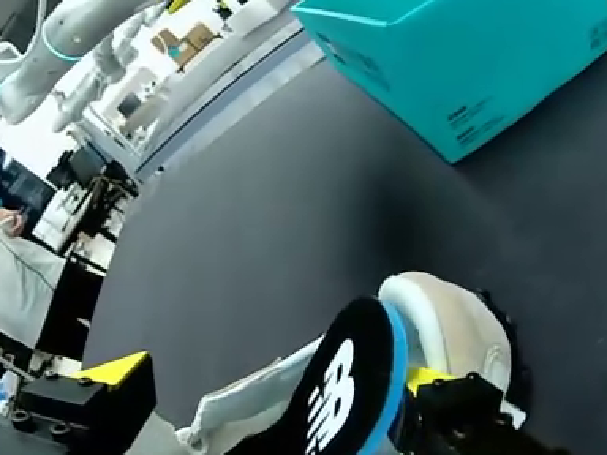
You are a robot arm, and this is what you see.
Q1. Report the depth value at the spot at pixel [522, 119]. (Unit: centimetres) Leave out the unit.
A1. 25.1

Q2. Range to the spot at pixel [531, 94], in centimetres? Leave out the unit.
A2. 23.8

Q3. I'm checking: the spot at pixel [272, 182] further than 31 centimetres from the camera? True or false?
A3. True

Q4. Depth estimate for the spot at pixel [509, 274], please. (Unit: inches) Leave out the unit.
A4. 7.6

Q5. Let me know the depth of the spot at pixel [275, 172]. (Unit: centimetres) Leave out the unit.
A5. 45.5

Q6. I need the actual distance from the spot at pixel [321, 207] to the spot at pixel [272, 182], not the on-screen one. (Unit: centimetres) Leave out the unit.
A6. 11.8

